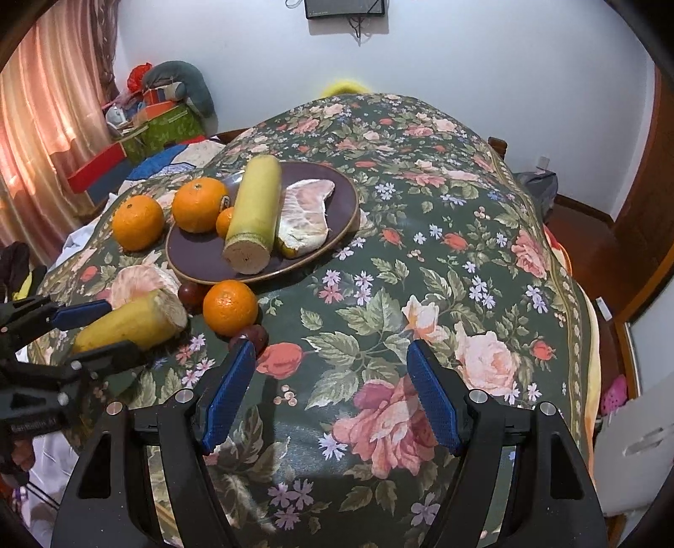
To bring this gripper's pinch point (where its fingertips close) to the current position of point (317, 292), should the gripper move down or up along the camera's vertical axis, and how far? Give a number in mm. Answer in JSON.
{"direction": "up", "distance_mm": 28}

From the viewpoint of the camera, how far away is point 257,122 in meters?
1.389

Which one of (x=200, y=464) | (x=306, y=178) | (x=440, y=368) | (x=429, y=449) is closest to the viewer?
(x=200, y=464)

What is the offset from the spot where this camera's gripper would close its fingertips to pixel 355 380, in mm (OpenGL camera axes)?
(13, -19, -7)

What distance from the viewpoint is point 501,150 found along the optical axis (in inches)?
25.69

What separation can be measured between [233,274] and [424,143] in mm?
415

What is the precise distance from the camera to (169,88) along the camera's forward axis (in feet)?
3.427

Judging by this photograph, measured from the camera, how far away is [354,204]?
8.75 inches

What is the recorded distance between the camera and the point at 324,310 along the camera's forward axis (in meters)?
0.170

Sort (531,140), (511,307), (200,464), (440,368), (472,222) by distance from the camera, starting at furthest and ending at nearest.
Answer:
1. (531,140)
2. (472,222)
3. (511,307)
4. (440,368)
5. (200,464)

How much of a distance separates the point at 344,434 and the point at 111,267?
288mm

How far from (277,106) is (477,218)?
4.946ft

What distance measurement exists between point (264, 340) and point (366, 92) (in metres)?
1.457

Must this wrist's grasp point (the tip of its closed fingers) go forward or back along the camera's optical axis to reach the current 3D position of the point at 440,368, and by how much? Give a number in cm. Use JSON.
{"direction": "back", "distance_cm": 4.0}

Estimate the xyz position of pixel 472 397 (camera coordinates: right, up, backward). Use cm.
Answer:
(4.7, -3.9, -7.0)

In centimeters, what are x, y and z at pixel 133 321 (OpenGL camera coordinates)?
(-12.6, -2.7, -13.2)

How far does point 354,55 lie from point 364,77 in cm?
13.9

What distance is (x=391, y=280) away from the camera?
181 millimetres

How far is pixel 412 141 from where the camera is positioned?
1.406ft

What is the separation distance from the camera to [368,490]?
0.095 m

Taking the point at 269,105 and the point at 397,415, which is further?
the point at 269,105

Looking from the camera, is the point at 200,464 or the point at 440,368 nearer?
the point at 200,464

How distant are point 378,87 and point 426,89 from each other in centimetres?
26.2

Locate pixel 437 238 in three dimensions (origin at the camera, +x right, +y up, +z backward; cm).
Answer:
(9.6, 3.7, -21.7)

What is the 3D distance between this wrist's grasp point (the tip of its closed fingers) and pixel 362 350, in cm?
2.7

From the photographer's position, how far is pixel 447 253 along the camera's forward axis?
0.674ft

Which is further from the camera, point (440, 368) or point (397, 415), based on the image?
point (397, 415)
